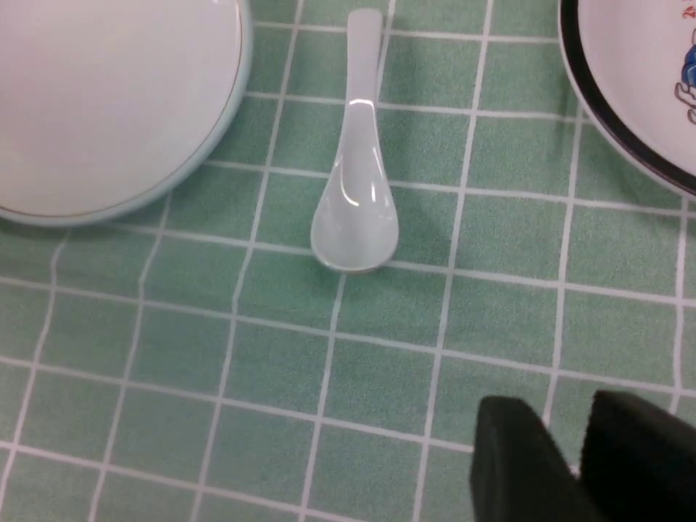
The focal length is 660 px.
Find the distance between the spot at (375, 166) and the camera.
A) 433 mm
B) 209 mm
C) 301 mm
C

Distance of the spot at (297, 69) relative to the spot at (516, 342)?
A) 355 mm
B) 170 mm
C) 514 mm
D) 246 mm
B

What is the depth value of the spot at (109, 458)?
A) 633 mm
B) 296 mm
B

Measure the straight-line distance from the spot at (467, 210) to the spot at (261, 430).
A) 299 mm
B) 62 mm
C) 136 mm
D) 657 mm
C

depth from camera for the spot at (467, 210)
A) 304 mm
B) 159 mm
A

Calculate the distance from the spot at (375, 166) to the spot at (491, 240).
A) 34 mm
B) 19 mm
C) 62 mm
C

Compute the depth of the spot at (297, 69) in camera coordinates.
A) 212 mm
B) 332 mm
B

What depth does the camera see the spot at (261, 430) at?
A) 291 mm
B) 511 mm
A

